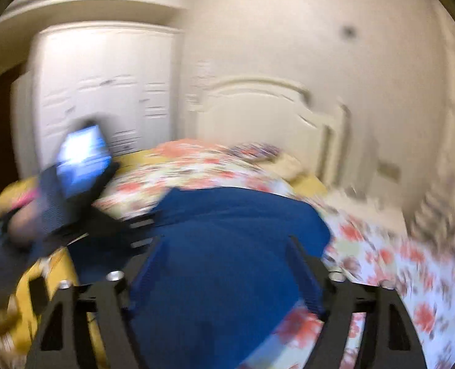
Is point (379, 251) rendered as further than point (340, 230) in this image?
No

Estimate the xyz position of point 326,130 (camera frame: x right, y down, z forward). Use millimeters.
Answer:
(635, -347, 1078)

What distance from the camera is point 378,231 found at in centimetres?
39.5

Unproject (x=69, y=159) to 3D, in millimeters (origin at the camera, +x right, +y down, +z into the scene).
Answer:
(-154, -26, 139)

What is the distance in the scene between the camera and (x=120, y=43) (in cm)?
147.0

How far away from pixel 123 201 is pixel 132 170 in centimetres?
21.8

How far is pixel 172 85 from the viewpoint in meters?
2.135

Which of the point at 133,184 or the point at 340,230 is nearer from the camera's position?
the point at 340,230

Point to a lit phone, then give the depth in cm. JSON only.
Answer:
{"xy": [82, 161], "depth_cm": 13.9}

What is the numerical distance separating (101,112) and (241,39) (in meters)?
1.626

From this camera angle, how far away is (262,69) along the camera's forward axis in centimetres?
129.6

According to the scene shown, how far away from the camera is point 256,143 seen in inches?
49.50

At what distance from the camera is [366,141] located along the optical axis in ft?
3.094

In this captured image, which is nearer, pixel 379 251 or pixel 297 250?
pixel 297 250

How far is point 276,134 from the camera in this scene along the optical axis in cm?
134.0

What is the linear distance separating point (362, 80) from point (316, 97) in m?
0.358

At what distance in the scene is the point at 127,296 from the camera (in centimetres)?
6.3

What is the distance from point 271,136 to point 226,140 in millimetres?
464
